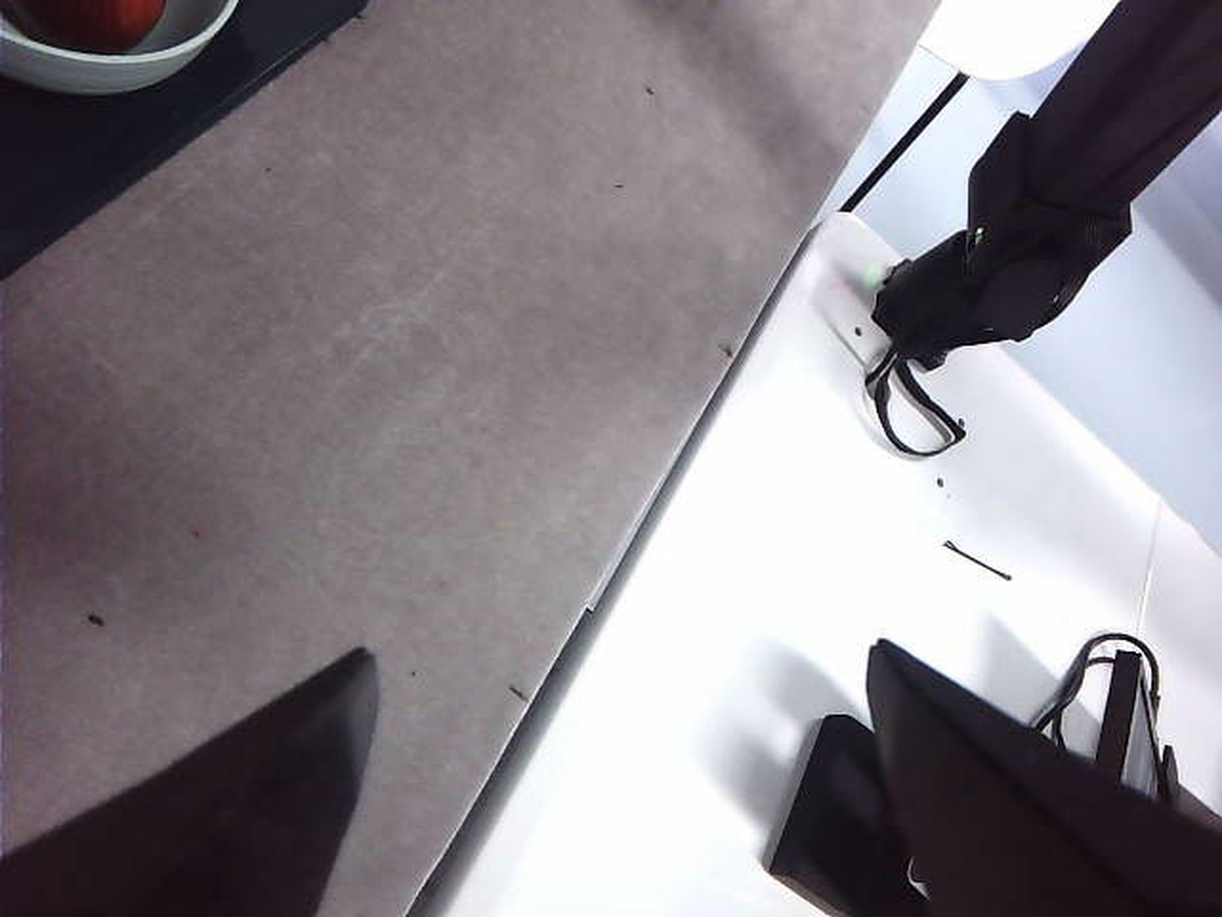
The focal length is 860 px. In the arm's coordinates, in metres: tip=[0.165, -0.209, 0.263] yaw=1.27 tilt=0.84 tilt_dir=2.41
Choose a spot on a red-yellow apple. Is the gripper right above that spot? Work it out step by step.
Red-yellow apple: pixel (104, 27)
Spot straight below the gripper: (353, 761)
Gap right in the picture: about -0.127 m
Gap up in the picture: about 0.247 m
Picture right, in the arm's axes = (cos(yaw), sin(yaw)) = (cos(1.27), sin(1.27)) = (0.296, 0.955)
Picture up, in the arm's axes = (-sin(yaw), cos(yaw)) = (-0.955, 0.296)
Move = gap right * picture right + gap up * picture up = -0.127 * (0.296, 0.955) + 0.247 * (-0.955, 0.296) = (-0.273, -0.048) m
Target = tip + move = (0.165, -0.209) + (-0.273, -0.048) = (-0.108, -0.257) m
Length of the move = sqrt((-0.273)^2 + (-0.048)^2) = 0.277 m
Lined up (within 0.02 m)? 0.277 >= 0.02, so no
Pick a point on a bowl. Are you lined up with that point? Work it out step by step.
Bowl: pixel (41, 65)
Spot straight below the gripper: (353, 761)
Gap right in the picture: about -0.140 m
Gap up in the picture: about 0.219 m
Picture right, in the arm's axes = (cos(yaw), sin(yaw)) = (cos(1.27), sin(1.27)) = (0.296, 0.955)
Picture up, in the arm's axes = (-sin(yaw), cos(yaw)) = (-0.955, 0.296)
Move = gap right * picture right + gap up * picture up = -0.140 * (0.296, 0.955) + 0.219 * (-0.955, 0.296) = (-0.251, -0.069) m
Target = tip + move = (0.165, -0.209) + (-0.251, -0.069) = (-0.086, -0.278) m
Length of the move = sqrt((-0.251)^2 + (-0.069)^2) = 0.260 m
Lined up (within 0.02 m)? 0.260 >= 0.02, so no
